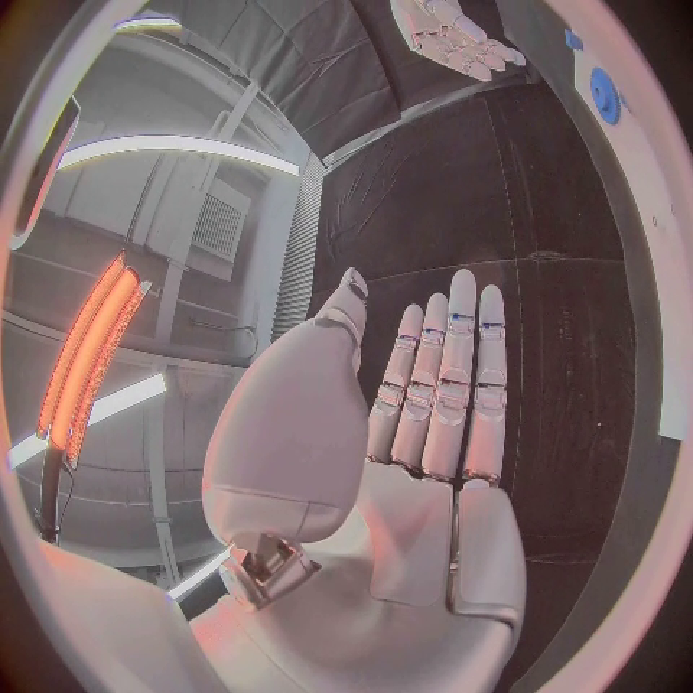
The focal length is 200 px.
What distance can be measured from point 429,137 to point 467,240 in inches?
19.83

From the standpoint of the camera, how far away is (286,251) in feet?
4.720

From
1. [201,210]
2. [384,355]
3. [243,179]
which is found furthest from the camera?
[243,179]

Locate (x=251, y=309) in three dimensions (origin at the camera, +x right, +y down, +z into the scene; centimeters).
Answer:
(-95.3, -29.5, 175.0)

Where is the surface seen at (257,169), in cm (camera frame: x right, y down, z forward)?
(-107.5, -166.0, 178.3)

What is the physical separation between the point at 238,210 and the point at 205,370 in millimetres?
1381

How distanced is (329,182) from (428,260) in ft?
2.998

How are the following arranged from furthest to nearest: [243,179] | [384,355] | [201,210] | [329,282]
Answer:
[243,179]
[201,210]
[329,282]
[384,355]

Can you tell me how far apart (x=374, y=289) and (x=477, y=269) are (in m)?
0.423

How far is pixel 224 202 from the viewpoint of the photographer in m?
1.573

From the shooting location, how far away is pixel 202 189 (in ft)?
4.008

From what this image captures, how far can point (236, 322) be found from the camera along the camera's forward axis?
1.927 meters

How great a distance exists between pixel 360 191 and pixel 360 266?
1.260ft

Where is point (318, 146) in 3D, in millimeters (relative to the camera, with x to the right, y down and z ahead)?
(-206, -1045, 1013)

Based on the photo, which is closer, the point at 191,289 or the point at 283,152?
the point at 191,289

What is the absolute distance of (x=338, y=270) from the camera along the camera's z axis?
1007mm

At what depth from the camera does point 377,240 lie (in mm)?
850

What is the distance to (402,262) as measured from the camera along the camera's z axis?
2.479 feet

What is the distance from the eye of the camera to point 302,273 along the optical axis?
1246 mm

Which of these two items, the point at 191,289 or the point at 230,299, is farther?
the point at 230,299

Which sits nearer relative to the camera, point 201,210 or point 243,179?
point 201,210

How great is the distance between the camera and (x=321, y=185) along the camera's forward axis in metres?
1.228

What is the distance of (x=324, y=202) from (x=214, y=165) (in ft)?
3.921
